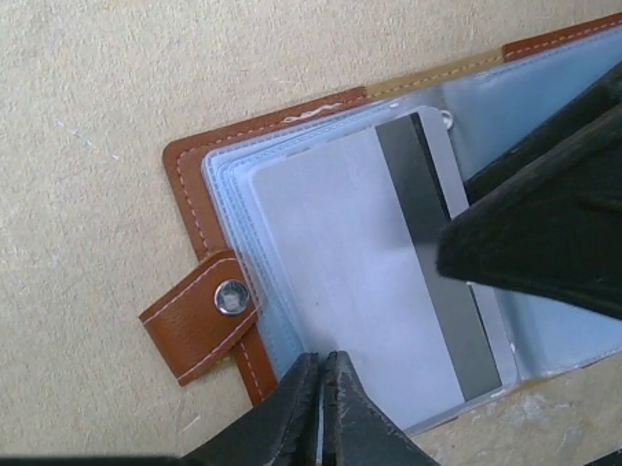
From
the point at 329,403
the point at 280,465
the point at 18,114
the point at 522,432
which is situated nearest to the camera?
the point at 280,465

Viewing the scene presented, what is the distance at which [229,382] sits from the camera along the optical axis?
151 mm

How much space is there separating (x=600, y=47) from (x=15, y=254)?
0.577 ft

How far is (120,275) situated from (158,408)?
3.8 cm

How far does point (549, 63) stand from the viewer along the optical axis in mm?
158

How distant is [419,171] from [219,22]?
6.5 cm

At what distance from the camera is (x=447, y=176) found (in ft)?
0.483

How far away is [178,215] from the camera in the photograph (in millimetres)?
147

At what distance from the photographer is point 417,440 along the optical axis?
6.38 inches

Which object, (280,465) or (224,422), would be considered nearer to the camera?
(280,465)

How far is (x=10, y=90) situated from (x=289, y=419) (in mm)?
107

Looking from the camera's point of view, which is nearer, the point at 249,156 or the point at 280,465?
the point at 280,465

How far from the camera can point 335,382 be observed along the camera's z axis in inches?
4.47

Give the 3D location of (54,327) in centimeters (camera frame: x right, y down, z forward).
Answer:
(-6.7, 2.5, 14.3)

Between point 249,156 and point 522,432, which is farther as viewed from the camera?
point 522,432

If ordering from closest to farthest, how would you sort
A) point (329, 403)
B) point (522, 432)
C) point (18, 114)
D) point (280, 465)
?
point (280, 465) < point (329, 403) < point (18, 114) < point (522, 432)

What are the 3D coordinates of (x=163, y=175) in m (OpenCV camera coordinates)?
(-0.039, -0.015, 0.145)

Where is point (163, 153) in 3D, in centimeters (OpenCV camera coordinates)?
(-3.8, -2.0, 14.5)

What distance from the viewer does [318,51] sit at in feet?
0.494

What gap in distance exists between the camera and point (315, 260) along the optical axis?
0.476ft

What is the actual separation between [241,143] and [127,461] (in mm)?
119

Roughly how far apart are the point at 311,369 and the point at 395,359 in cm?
3.5

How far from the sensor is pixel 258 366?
5.87 inches
